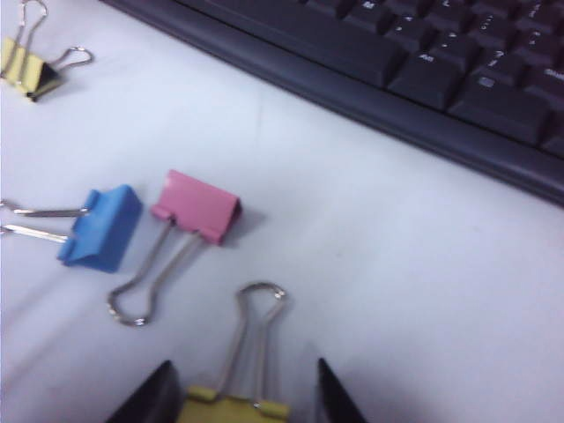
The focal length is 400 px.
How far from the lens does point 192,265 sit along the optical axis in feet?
0.409

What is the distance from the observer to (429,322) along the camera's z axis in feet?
0.391

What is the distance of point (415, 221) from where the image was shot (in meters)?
0.139

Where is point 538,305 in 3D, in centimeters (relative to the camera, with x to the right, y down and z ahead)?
(7.8, 2.9, 12.4)

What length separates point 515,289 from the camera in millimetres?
127

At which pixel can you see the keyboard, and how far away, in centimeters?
[423, 62], 15.3 centimeters

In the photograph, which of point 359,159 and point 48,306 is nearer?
point 48,306

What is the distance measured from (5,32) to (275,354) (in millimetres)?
192

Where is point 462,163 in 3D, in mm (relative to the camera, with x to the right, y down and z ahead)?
(68, -18, 155)

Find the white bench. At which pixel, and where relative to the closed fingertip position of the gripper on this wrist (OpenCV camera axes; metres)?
(370, 248), offset (0.036, -0.025, 0.037)

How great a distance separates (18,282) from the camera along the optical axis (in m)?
0.118

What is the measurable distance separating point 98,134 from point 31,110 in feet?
0.102

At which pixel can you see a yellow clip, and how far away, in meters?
(233, 410), 0.098 meters

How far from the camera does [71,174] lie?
14.2cm

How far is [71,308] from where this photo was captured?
0.377 ft

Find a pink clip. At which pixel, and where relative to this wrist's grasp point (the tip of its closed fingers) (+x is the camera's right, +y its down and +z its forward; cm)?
[196,207], offset (-2.0, -3.8, 3.2)

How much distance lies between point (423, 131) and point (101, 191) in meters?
0.117

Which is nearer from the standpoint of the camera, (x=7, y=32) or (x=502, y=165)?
(x=502, y=165)

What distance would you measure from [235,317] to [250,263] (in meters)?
0.018

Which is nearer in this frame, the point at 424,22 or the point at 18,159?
the point at 18,159

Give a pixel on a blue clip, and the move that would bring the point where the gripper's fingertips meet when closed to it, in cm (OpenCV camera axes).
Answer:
(100, 226), offset (-4.7, -3.2, 2.5)

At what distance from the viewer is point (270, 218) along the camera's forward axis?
0.137 meters
